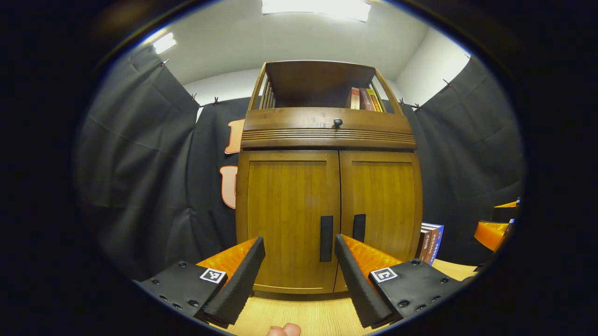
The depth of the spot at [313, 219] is 36.4 cm.
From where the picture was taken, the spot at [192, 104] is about 92.9 cm away.
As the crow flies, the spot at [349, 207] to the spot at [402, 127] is 35.9 cm.
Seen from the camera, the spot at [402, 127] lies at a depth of 40.0 cm.
